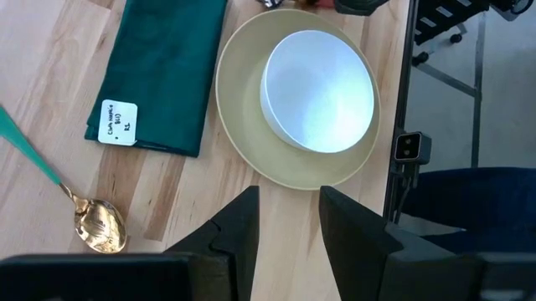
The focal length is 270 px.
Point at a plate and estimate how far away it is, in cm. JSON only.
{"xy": [252, 142], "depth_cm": 35.6}
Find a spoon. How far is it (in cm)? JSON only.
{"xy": [99, 225], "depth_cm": 27.7}
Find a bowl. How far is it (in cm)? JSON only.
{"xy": [318, 93], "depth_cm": 40.4}
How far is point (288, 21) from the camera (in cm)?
38.0
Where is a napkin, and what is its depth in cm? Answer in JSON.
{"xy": [163, 70], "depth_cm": 32.9}
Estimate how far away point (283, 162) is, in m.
0.368
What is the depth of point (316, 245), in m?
0.384
